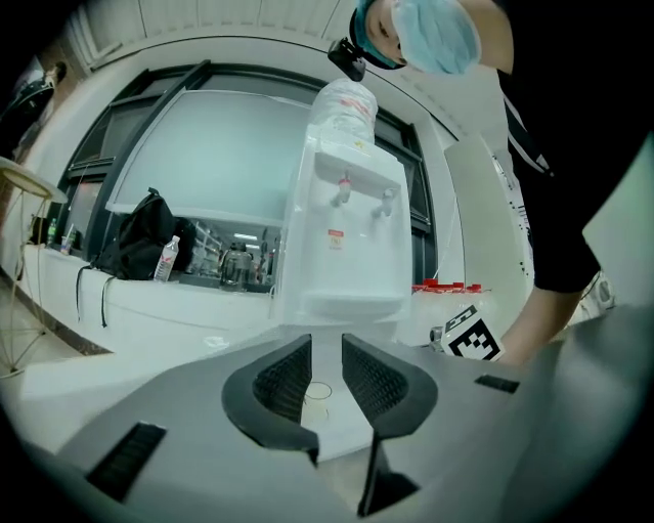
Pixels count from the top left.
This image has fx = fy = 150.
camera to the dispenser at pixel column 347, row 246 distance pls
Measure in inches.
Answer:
The camera is 12.8 in from the dispenser at pixel column 347, row 246.
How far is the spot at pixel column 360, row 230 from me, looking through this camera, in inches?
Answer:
About 13.6 in from the camera.
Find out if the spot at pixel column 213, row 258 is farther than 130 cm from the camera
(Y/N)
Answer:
N.
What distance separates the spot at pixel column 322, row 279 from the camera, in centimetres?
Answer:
Around 29.1 cm.
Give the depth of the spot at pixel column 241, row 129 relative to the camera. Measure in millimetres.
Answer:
886 mm, roughly.
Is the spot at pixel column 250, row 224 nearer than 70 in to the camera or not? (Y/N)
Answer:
Y.
